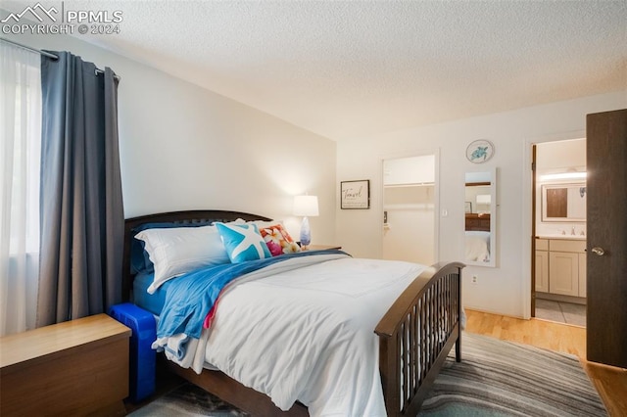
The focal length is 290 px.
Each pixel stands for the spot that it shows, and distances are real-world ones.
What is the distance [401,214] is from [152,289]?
13.8ft

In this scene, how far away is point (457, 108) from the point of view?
11.1 feet

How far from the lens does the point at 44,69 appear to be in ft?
6.05

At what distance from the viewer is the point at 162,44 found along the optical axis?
2.15 metres

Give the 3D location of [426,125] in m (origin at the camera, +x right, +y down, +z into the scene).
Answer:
(1.57, -1.15, 4.03)

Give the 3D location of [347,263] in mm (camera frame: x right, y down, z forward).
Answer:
(283, 463, 2436)

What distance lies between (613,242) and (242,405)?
2.90 meters

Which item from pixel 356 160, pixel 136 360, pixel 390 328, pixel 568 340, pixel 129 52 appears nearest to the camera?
pixel 390 328

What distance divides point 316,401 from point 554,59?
295 cm

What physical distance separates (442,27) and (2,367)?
298cm

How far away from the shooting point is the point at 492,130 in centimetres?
360

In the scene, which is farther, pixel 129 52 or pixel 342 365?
pixel 129 52

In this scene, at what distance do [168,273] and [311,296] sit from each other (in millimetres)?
1100

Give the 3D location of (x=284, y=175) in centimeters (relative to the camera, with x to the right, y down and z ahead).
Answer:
(-39, -44, 389)

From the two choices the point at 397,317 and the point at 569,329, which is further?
the point at 569,329

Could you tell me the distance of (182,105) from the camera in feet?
8.89

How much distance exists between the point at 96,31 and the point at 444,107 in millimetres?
3290

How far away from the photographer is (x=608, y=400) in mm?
1876

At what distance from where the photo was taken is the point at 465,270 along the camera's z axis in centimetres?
380

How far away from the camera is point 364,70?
250 centimetres

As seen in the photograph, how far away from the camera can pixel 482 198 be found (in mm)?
3643

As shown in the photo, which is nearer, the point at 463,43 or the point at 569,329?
the point at 463,43

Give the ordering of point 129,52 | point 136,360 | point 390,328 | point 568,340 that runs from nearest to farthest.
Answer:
point 390,328 → point 136,360 → point 129,52 → point 568,340
